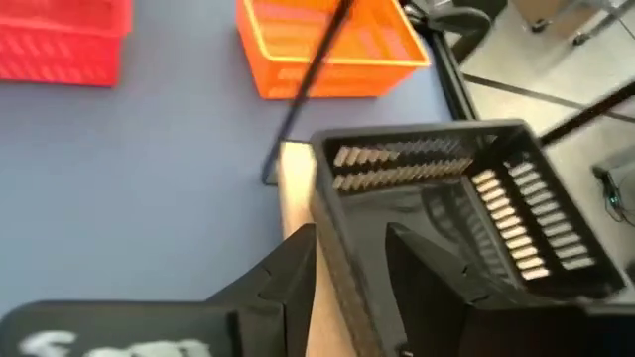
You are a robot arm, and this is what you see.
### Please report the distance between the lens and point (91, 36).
17 cm

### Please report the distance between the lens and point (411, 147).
19 cm

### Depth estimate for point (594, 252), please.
18 cm

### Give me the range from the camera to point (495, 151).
23 cm

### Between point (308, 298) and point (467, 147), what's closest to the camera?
point (308, 298)

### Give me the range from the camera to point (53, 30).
16 cm

